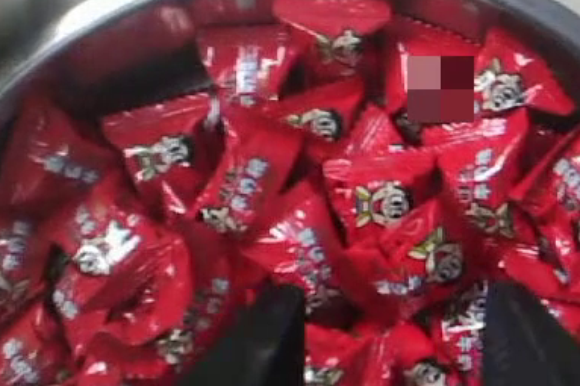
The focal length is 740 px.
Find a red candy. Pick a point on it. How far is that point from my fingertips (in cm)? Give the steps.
Where the fingertips would meet: pixel (395, 334), depth: about 12.0 cm
Red candy: pixel (247, 61), depth: about 20.8 cm
Forward = object depth - fingertip depth = 20.8 - 12.0 = 8.8 cm
Right of the fingertips: about -4.2 cm
Down from the fingertips: about -5.3 cm
Distance = sqrt(forward^2 + right^2 + down^2) = sqrt(8.8^2 + (-4.2)^2 + (-5.3)^2) = 11.1 cm
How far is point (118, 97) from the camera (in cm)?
21.4
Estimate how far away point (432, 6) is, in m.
0.197
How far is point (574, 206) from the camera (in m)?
0.182
